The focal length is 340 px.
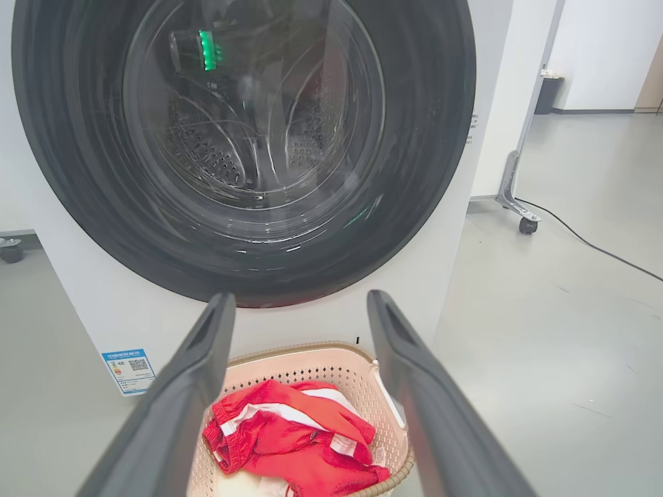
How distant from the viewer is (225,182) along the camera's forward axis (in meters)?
0.43

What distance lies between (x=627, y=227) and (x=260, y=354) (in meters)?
1.34

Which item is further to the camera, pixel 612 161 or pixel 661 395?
pixel 612 161

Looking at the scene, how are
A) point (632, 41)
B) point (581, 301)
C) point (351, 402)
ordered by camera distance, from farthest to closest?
point (632, 41)
point (581, 301)
point (351, 402)

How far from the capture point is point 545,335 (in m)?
0.74

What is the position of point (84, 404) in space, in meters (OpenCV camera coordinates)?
(-0.437, 0.279, 0.530)

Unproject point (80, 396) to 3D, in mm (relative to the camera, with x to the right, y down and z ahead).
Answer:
(-456, 271, 544)

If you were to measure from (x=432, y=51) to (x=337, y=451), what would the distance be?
0.47 meters

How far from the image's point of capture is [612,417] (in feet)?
1.87

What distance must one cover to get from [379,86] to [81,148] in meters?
0.33

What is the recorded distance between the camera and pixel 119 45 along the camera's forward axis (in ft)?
1.02

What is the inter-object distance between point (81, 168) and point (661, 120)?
412.3 centimetres

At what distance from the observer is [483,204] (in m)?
1.35

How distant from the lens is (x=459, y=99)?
0.37 m

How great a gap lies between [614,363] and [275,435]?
67.1cm

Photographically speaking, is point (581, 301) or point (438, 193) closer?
point (438, 193)

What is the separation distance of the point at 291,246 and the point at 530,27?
981 millimetres

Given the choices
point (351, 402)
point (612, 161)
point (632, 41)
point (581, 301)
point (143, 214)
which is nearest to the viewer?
point (143, 214)

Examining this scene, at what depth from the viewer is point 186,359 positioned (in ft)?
0.24

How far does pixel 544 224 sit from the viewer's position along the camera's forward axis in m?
1.21

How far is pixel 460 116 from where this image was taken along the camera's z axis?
379mm

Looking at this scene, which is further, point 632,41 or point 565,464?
point 632,41

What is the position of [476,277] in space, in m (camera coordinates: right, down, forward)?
(0.381, 0.080, 0.922)
